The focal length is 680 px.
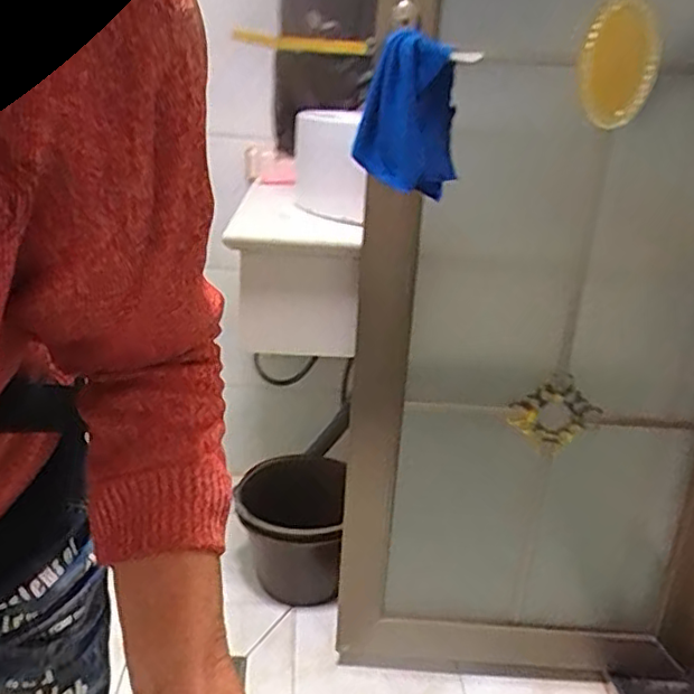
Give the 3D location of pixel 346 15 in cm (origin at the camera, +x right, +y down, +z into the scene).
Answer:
(-0.1, -58.6, 119.4)

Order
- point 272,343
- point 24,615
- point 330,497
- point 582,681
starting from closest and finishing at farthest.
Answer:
point 24,615 < point 272,343 < point 582,681 < point 330,497

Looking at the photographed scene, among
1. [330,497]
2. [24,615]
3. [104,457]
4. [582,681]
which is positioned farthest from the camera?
[330,497]

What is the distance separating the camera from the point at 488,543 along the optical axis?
1.323 metres

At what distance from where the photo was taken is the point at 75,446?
526 mm

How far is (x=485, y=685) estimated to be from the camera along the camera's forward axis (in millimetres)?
1169

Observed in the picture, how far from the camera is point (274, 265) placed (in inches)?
36.32

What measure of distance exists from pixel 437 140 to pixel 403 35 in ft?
0.404

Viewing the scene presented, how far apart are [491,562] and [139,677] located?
3.636 ft

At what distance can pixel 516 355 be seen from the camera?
1208 mm

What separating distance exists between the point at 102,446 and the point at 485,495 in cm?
104.6

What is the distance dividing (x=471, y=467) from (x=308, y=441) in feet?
1.114

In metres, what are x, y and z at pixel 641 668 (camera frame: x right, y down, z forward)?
(0.502, 0.547, 1.150)

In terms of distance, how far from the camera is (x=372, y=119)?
0.815 metres

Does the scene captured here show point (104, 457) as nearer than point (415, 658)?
Yes

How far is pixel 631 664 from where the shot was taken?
1.153 m

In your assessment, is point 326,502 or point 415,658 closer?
point 415,658

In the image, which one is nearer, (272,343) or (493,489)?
(272,343)

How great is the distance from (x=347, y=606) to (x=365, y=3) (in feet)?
3.413

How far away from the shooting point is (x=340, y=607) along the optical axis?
117.4 centimetres

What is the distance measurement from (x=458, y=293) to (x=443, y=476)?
1.243 ft

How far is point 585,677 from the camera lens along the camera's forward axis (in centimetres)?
117.5

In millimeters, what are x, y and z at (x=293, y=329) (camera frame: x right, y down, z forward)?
(-75, -24, 952)
